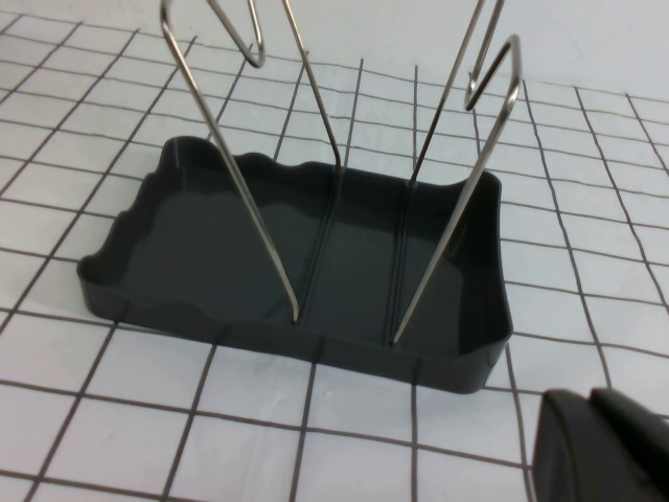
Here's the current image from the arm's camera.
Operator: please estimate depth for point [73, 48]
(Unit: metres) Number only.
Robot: 0.528
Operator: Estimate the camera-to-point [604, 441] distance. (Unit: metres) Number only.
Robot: 0.095
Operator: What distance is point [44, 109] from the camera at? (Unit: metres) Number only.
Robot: 0.460
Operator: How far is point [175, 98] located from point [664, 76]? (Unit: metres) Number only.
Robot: 0.457
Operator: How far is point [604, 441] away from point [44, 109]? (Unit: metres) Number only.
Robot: 0.462
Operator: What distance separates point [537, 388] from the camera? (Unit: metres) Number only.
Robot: 0.341
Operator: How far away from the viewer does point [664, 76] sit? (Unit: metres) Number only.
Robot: 0.611
